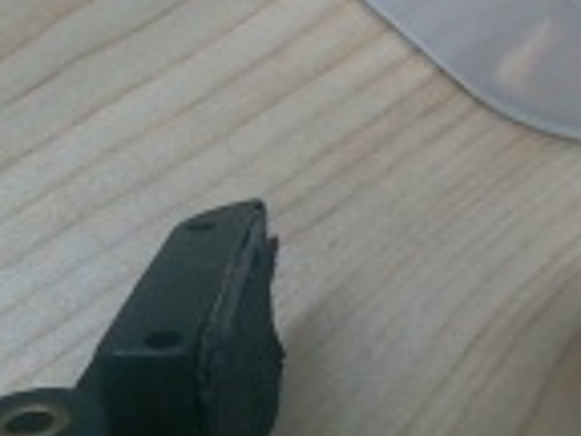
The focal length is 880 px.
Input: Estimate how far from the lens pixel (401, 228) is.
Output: Estimated at 120 mm.
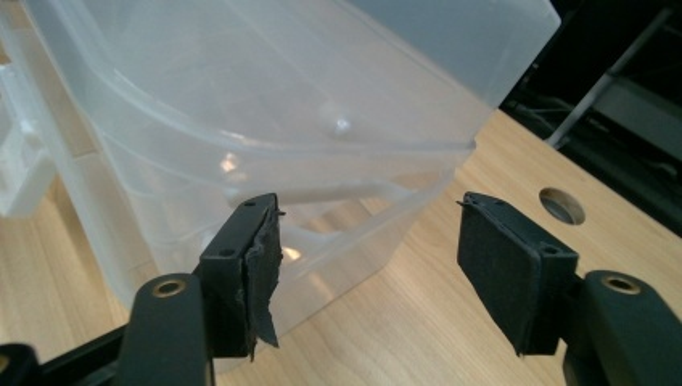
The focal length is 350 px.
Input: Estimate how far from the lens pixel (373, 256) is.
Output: Estimated at 235 mm.
